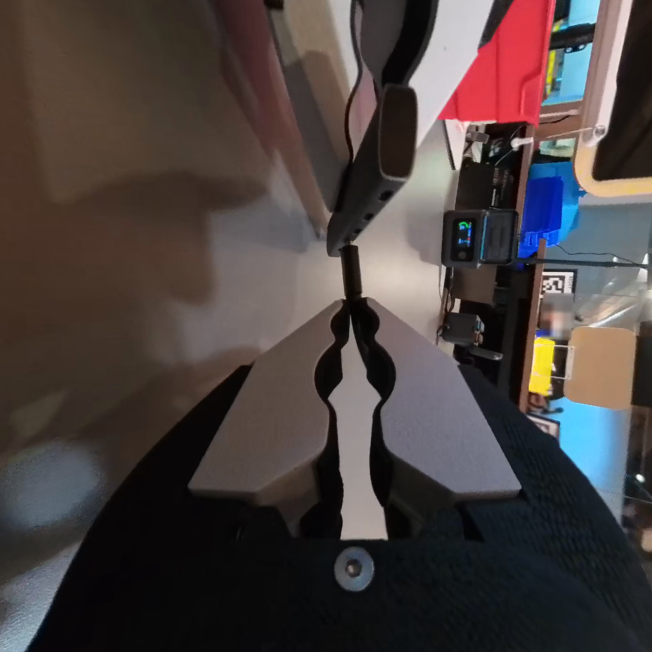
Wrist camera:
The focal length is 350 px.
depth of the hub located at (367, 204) Approximately 0.097m.
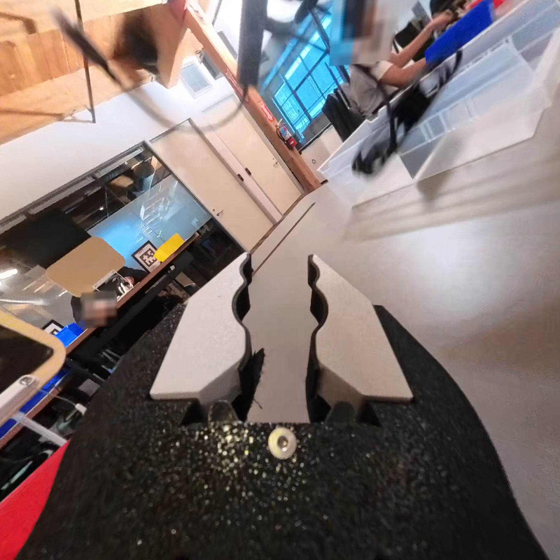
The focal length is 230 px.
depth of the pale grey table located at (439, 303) Approximately 0.186m.
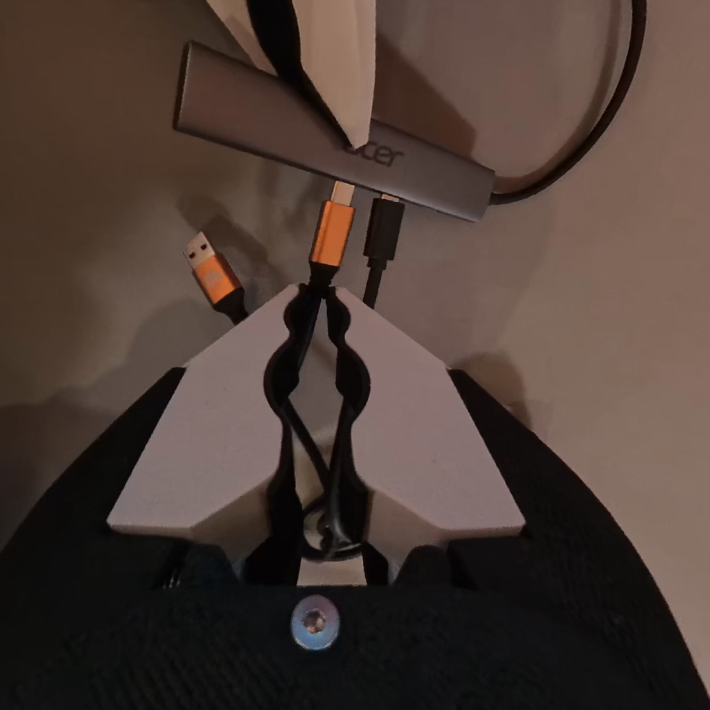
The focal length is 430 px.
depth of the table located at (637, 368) Approximately 0.214m.
